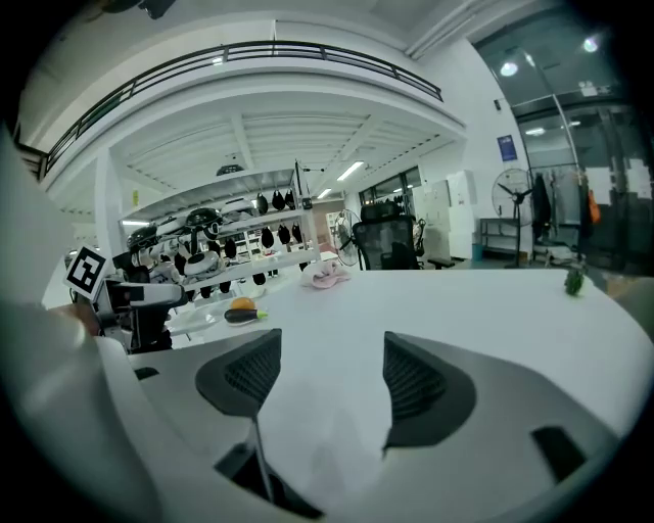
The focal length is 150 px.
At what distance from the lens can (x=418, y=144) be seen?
109.73 inches

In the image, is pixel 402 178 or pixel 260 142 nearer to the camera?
pixel 260 142

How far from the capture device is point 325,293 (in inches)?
21.49

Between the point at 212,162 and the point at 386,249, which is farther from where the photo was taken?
the point at 212,162

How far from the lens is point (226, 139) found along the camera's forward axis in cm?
164.1

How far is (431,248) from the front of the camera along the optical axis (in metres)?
2.99

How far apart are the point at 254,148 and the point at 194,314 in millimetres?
2602

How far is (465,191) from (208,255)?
388.6 cm

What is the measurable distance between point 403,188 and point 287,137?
11.252 feet

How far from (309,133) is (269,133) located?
63.8 cm

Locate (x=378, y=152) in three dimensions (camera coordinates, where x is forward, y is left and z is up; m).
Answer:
(3.156, -1.191, 2.559)

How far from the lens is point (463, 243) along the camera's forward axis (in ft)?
7.46

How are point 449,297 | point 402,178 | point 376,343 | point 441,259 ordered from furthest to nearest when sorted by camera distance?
point 402,178
point 441,259
point 449,297
point 376,343

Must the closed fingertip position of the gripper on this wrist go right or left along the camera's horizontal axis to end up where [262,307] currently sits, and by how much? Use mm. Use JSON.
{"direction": "left", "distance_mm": 232}

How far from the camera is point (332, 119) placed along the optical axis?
180.8 centimetres

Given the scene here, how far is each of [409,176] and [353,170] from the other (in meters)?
1.85

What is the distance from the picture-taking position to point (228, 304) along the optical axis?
4.890 feet

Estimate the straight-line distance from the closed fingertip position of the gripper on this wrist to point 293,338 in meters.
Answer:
0.27

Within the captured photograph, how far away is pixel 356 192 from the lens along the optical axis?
5168mm

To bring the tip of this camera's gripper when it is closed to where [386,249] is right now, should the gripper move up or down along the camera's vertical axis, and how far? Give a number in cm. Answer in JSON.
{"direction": "up", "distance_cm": 13.4}

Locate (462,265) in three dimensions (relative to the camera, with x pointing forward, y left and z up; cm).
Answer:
(213.0, -226.6, -9.4)

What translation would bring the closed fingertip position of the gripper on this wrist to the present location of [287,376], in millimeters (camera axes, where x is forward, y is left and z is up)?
(118, 64, -150)

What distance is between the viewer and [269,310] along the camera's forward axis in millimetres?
489

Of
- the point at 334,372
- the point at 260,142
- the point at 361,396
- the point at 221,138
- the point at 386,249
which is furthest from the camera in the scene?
the point at 260,142

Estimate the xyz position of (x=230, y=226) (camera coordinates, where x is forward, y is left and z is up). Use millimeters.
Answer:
(1093, 784, 266)

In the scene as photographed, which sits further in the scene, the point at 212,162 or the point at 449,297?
the point at 212,162

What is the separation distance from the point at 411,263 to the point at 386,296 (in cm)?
86.8
